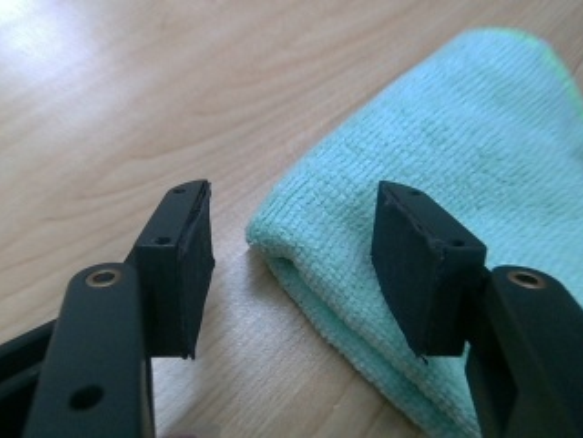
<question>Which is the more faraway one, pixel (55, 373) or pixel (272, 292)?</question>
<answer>Pixel (272, 292) is further away.</answer>
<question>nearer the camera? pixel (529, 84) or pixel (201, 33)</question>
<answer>Pixel (529, 84) sits closer.</answer>
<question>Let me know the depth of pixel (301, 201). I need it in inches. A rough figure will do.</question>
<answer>About 4 inches.</answer>
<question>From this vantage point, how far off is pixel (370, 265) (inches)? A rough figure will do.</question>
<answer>About 4 inches from the camera.</answer>
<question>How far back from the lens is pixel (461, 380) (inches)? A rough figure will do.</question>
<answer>Approximately 3 inches.</answer>
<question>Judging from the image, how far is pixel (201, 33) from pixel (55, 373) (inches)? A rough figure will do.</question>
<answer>6 inches</answer>
